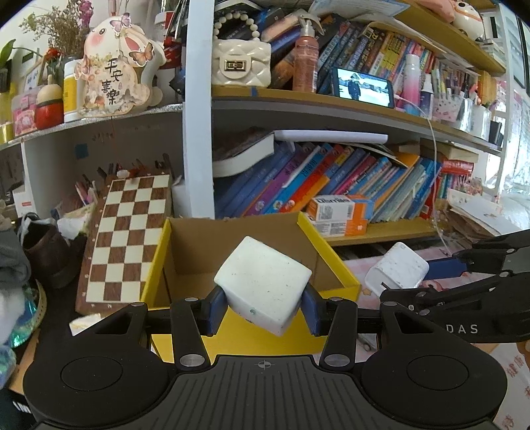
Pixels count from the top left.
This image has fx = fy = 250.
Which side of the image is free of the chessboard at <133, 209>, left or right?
Right.

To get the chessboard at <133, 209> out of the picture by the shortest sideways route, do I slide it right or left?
Left.

